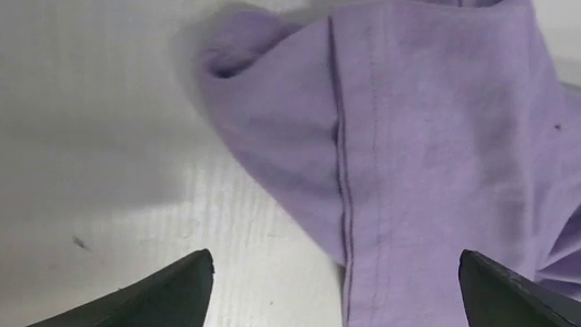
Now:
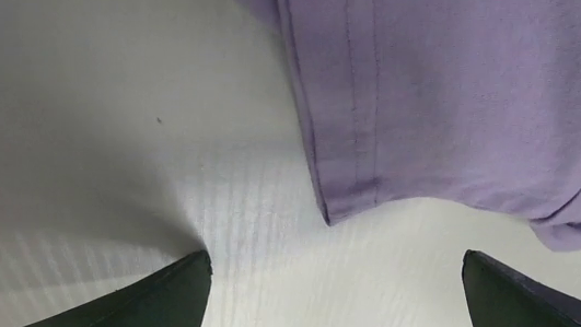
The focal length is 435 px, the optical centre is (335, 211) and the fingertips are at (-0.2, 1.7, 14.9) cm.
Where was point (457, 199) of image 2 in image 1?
out of view
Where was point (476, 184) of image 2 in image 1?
out of view
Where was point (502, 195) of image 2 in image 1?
out of view
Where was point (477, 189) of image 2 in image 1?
out of view
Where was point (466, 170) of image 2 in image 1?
[435, 323]
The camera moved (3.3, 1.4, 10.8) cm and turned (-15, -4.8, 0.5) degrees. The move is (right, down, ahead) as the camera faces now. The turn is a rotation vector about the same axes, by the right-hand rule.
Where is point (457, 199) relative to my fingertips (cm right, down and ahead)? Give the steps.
Match in image 1: out of view, so can't triangulate
Estimated depth ≈ 16.4 cm
Right of the camera = (x - centre x) * depth / focal length = (457 - 335) * 16.4 / 435 = 4.6 cm
Down from the camera = (y - centre y) * depth / focal length = (199 - 211) * 16.4 / 435 = -0.5 cm
From the fingertips = (right, down, depth) - fingertips = (4.6, -0.5, 16.4) - (-0.2, 1.7, 14.9) = (4.8, -2.2, 1.5) cm
Would the fingertips close on that exact spot? no
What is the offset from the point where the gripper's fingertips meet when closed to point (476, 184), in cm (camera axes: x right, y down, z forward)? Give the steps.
Match in image 1: out of view, so can't triangulate
Estimated depth ≈ 15.4 cm
Right of the camera = (x - centre x) * depth / focal length = (476 - 335) * 15.4 / 435 = 5.0 cm
Down from the camera = (y - centre y) * depth / focal length = (184 - 211) * 15.4 / 435 = -1.0 cm
From the fingertips = (right, down, depth) - fingertips = (5.0, -1.0, 15.4) - (-0.2, 1.7, 14.9) = (5.2, -2.7, 0.5) cm
Would the fingertips close on that exact spot? no
